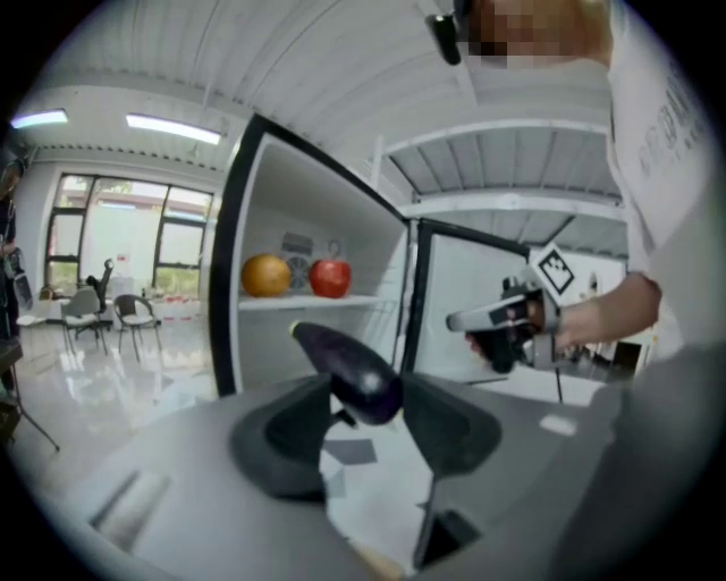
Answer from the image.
Query: How much distance separates the camera from the eggplant at x=352, y=363? Use cm. Tell me briefly.
Result: The eggplant at x=352, y=363 sits about 10.3 centimeters away.
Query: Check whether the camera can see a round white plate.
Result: no
